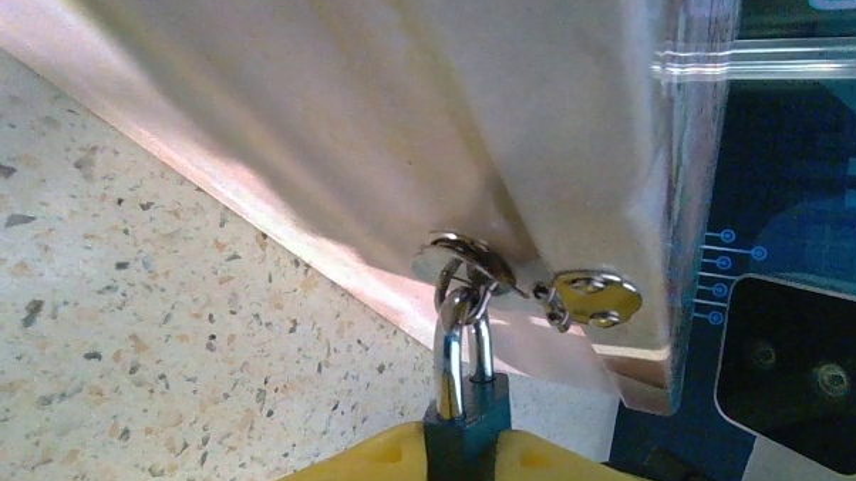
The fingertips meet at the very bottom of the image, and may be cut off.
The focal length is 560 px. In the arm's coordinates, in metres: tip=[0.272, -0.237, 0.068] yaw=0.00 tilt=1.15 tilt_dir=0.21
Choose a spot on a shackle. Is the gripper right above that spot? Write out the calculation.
Shackle: pixel (459, 323)
Spot straight below the gripper: (214, 385)
Error right in the picture ≈ -0.001 m
Error up in the picture ≈ 0.026 m
Picture right, in the arm's axes = (cos(yaw), sin(yaw)) = (cos(0.00), sin(0.00)) = (1.000, 0.000)
Picture up, in the arm's axes = (-sin(yaw), cos(yaw)) = (0.000, 1.000)
Move = error right × picture right + error up × picture up = -0.001 × (1.000, 0.000) + 0.026 × (0.000, 1.000) = (-0.001, 0.026) m
New position = tip + move = (0.272, -0.237) + (-0.001, 0.026) = (0.271, -0.211) m
Length of the move = √((-0.001)² + 0.026²) = 0.026 m
Lined up (within 0.02 m)? 0.026 ≥ 0.02, so no
